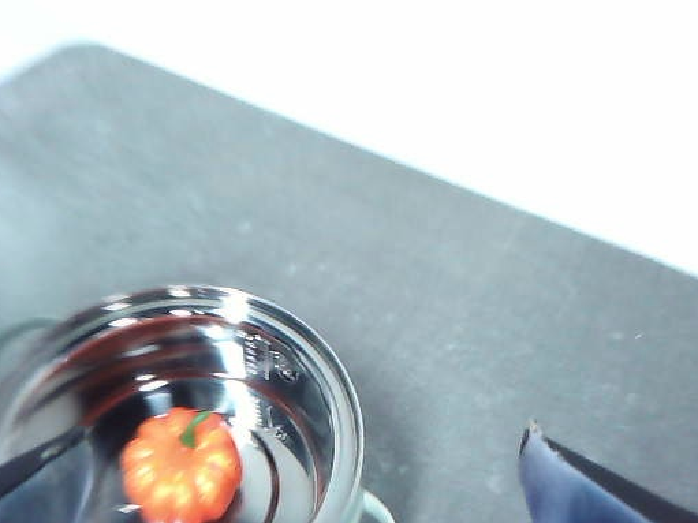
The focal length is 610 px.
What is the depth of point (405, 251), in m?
0.668
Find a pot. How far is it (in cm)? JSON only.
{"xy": [310, 411], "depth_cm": 43.9}
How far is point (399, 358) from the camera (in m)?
0.582
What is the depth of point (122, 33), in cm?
86.6
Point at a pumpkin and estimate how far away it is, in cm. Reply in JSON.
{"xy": [180, 469], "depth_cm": 39.9}
